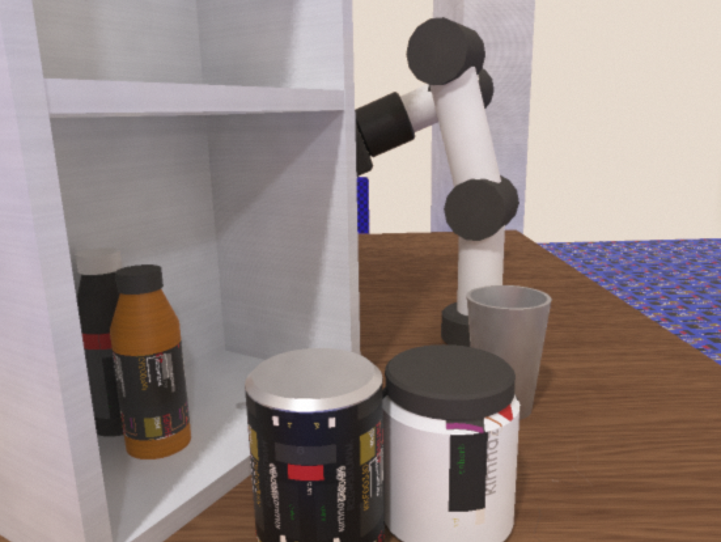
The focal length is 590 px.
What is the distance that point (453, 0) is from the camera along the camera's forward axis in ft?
4.917

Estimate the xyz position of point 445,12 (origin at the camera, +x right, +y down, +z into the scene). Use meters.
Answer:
(0.231, -0.704, 1.617)

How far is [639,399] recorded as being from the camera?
51.4 cm

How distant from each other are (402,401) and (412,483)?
46mm

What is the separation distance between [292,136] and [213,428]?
9.63 inches

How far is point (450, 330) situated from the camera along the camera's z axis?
62.7 cm

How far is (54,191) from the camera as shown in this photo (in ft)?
0.871

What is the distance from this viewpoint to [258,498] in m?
0.314

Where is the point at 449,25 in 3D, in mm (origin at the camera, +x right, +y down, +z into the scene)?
(83, -230, 556)

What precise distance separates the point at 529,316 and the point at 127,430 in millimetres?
303

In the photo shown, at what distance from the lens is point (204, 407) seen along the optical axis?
48.0 cm

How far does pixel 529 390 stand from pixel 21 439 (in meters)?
0.358

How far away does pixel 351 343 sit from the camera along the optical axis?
515 millimetres

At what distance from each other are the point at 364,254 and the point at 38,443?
2.609 feet

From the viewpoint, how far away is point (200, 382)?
1.724 ft

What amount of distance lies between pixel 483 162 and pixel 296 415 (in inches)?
15.10

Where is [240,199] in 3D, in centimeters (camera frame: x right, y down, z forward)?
(-11.1, -6.6, 54.2)

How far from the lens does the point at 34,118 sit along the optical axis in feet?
0.834
